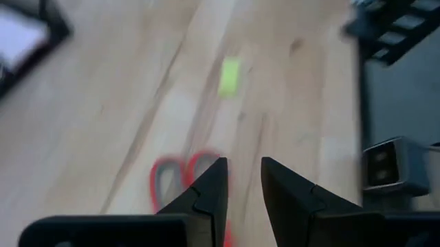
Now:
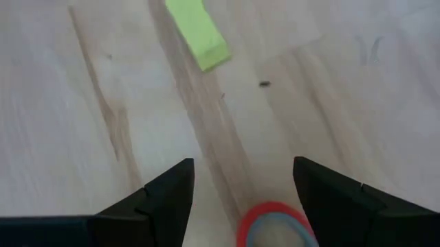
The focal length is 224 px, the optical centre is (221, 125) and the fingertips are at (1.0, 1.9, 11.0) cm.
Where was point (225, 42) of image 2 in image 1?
[236, 85]
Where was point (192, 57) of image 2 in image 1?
[218, 84]
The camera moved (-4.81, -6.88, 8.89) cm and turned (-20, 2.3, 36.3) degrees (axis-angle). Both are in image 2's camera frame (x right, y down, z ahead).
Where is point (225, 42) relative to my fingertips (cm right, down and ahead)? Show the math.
In image 1: (236, 85)
Lens distortion: small
Corrected for the turn = (236, 85) rotated by (20, -2.3, -36.3) degrees = (172, 2)
Disparity in x = 172 - 225 = -53 px
Pixels from centre = 172 - 221 = -49 px
Depth = (focal length * move right - pixels from centre * move ahead) / disparity = (224 * (-4.81) - (-49) * 8.89) / (-53) = (-1077.44 - (-435.61)) / (-53) = -641.83 / (-53) = 12.1 cm
Right of the camera = (x - centre x) * depth / focal length = (225 - 221) * 12.1 / 224 = 0.2 cm
Down from the camera = (y - centre y) * depth / focal length = (42 - 125) * 12.1 / 224 = -4.5 cm
From the fingertips = (right, down, depth) - fingertips = (0.2, -4.5, 12.1) - (1.0, 1.9, 11.0) = (-0.8, -6.4, 1.1) cm
Between the fingers? no
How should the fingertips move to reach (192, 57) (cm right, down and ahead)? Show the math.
In image 1: (218, 84)
Lens distortion: small
Corrected for the turn = (218, 84) rotated by (20, -2.3, -36.3) degrees = (155, 14)
Disparity in y = 14 - 57 = -43 px
Pixels from centre = 14 - 125 = -111 px
Depth = (focal length * move down - pixels from centre * move ahead) / disparity = (224 * (-6.88) - (-111) * 8.89) / (-43) = (-1541.12 - (-986.79)) / (-43) = -554.33 / (-43) = 12.9 cm
Right of the camera = (x - centre x) * depth / focal length = (192 - 221) * 12.9 / 224 = -1.7 cm
Down from the camera = (y - centre y) * depth / focal length = (57 - 125) * 12.9 / 224 = -3.9 cm
From the fingertips = (right, down, depth) - fingertips = (-1.7, -3.9, 12.9) - (1.0, 1.9, 11.0) = (-2.7, -5.8, 1.9) cm
Between the fingers? no
